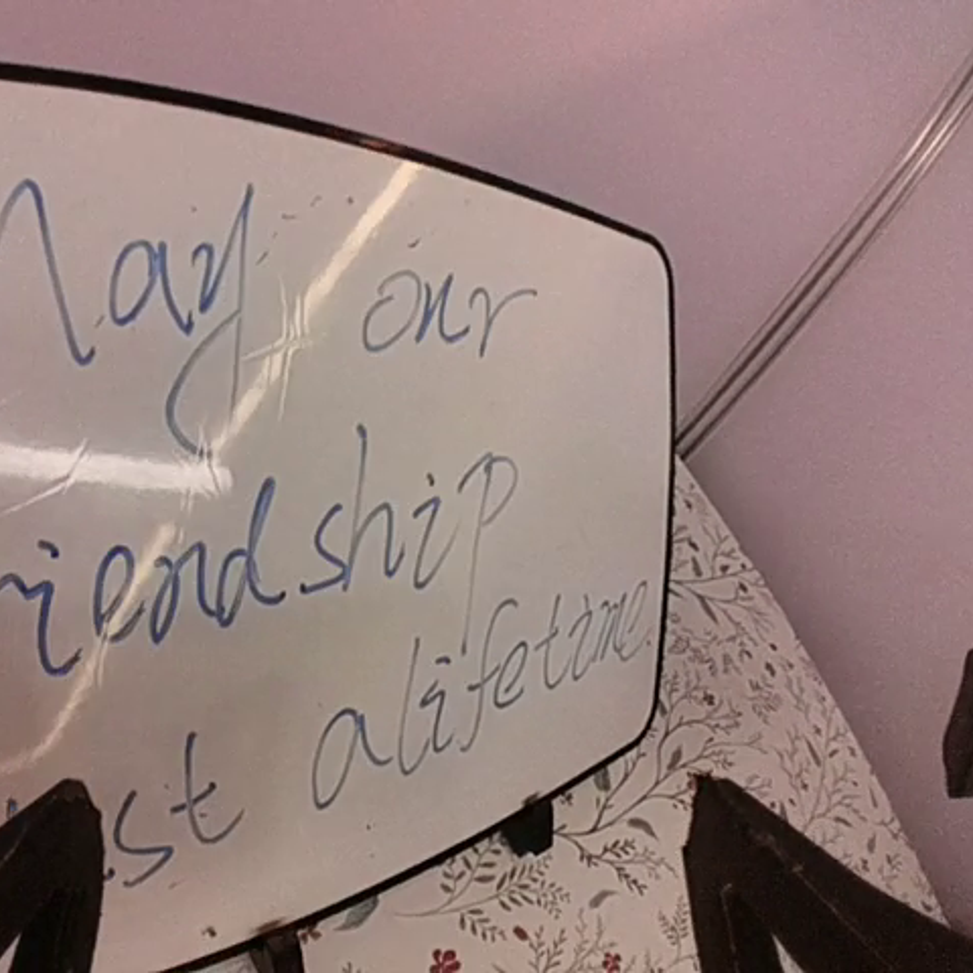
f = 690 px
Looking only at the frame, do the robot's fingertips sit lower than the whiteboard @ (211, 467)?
Yes.
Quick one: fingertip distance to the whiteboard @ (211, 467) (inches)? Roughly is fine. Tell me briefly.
The whiteboard @ (211, 467) sits 5in from the gripper's fingertips.
